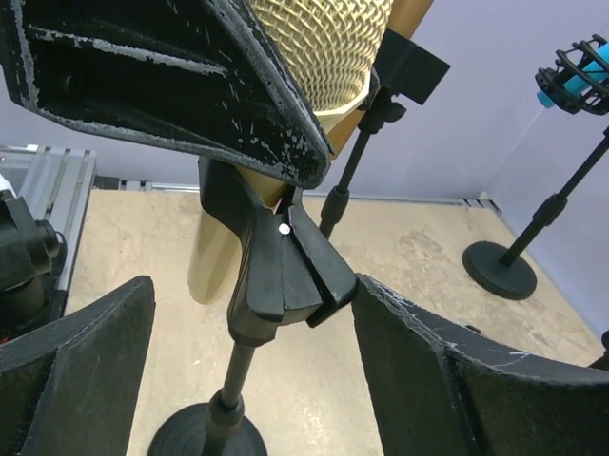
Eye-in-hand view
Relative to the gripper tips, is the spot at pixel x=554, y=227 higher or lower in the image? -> higher
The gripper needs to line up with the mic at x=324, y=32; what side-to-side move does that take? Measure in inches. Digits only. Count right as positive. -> +0.7
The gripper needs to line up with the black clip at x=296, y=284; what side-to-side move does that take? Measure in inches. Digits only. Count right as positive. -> +0.6
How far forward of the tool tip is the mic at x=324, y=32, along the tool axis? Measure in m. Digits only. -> 0.021
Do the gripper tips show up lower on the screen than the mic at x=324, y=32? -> yes
